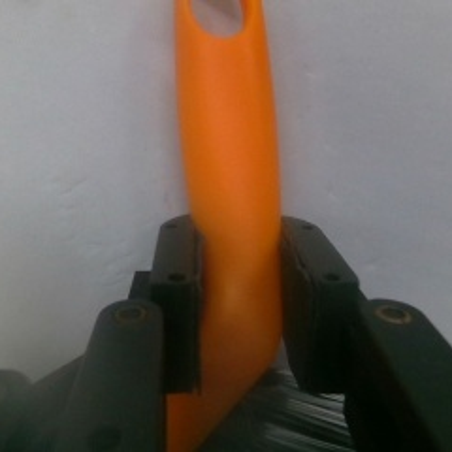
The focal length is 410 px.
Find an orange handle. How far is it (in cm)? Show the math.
Pixel: (225, 98)
Edges: (223, 416), (230, 37)
Size in the image = √((230 - 223)² + (416 - 37)²) = 379 px
Actual size ≈ 8.1 cm
Distance = focal length · actual size / size in the image = 410 · 8.1 / 379 = 8.8 cm
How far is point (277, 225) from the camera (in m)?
0.09
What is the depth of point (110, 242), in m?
0.11
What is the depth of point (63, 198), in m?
0.11
